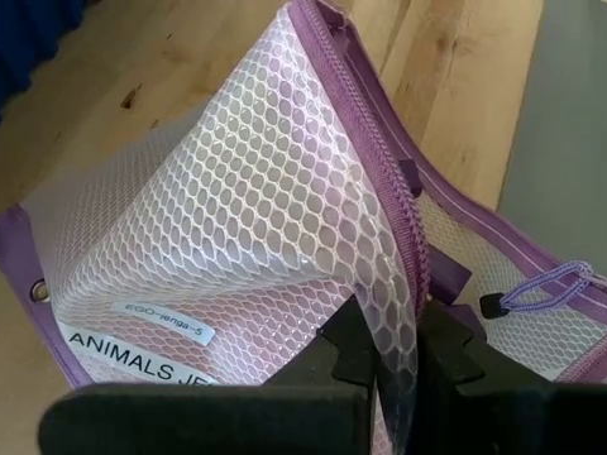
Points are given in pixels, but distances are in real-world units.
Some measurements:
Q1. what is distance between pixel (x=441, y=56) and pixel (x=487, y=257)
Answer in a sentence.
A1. I'd say 17.3 cm.

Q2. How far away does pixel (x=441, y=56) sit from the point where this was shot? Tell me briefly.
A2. 32.1 cm.

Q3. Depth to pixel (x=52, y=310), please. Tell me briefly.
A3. 23.1 cm from the camera.

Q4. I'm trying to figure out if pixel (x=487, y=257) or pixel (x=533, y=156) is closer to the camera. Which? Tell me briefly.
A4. Closer: pixel (x=487, y=257)

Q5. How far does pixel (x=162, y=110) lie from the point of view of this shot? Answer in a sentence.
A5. I'd say 29.8 cm.

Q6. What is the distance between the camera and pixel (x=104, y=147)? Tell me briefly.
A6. About 28.6 cm.

